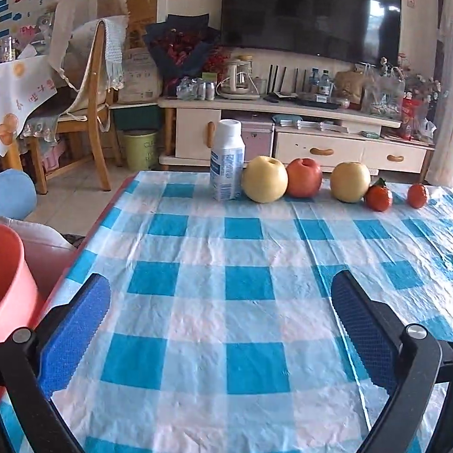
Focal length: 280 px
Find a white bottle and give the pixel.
(227,161)
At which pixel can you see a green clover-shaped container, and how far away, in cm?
No green clover-shaped container in this image
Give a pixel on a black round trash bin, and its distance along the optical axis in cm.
No black round trash bin in this image
